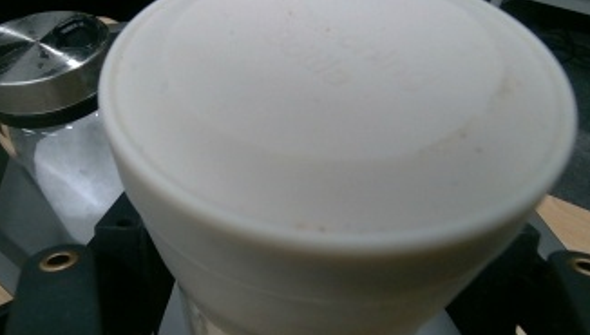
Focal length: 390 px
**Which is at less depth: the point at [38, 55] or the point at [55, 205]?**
The nearer one is the point at [38, 55].

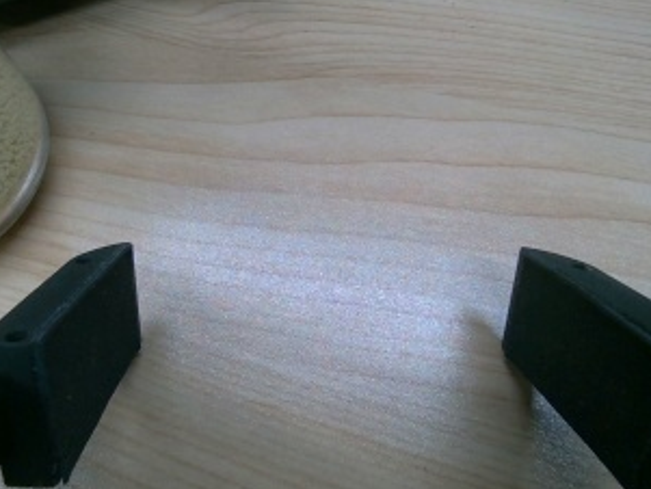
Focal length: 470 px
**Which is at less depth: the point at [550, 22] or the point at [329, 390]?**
The nearer one is the point at [329, 390].

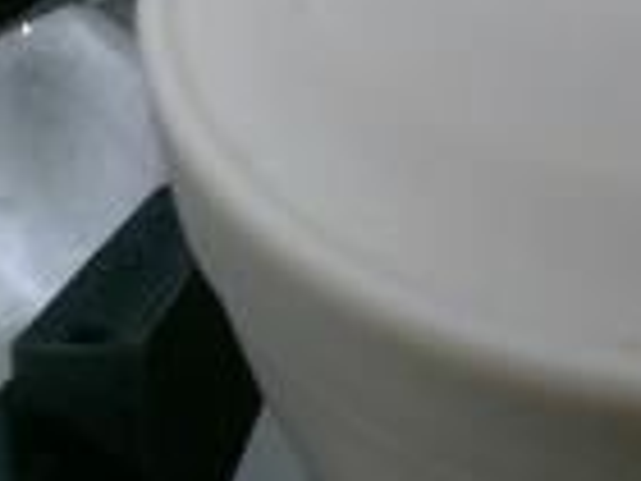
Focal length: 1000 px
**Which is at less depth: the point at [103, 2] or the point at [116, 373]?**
The nearer one is the point at [116, 373].

